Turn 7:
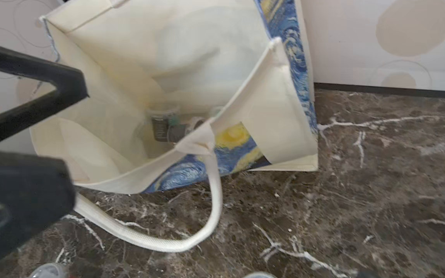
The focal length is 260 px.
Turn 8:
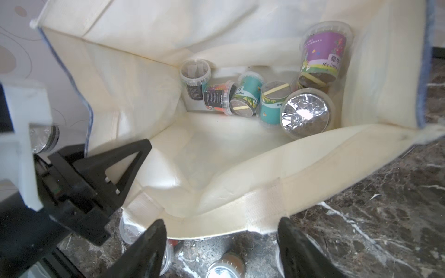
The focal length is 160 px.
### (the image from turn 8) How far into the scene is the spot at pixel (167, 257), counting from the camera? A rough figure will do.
285 millimetres.

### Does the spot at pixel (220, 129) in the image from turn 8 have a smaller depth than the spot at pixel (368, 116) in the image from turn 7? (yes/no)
Yes.

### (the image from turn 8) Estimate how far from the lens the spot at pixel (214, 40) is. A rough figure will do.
276 millimetres.

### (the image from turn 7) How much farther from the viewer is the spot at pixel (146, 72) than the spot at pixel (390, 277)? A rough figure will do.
144 millimetres.

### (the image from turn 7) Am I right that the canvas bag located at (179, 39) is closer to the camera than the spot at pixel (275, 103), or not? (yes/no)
No.

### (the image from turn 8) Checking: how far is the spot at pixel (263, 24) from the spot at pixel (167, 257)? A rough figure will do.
410 millimetres.

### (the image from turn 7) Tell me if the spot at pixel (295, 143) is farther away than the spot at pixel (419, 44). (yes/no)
No.

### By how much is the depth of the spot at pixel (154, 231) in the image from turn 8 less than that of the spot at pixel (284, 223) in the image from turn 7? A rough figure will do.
308 millimetres.

